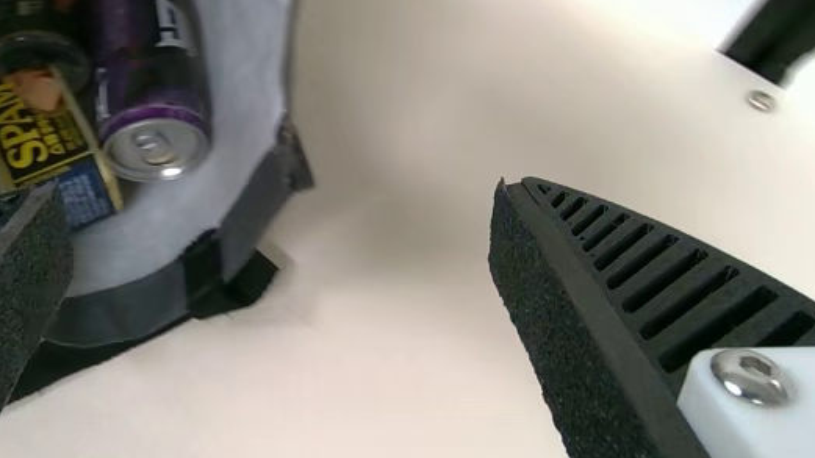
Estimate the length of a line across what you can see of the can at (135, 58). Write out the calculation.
Physical size ≈ 5.6 cm
Endpoints: (96, 61), (199, 54)
Size in the image = sqrt((199 - 96)^2 + (61 - 54)^2) = 103 px
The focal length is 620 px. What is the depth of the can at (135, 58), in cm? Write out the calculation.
Depth = focal length * physical size / size in the image = 620 * 5.6 / 103 = 33.7 cm
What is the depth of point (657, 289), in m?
0.082
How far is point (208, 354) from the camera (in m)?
0.309
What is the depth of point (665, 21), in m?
0.403
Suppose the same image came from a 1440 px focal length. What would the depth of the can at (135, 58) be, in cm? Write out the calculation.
Depth = focal length * physical size / size in the image = 1440 * 5.6 / 103 = 78.3 cm
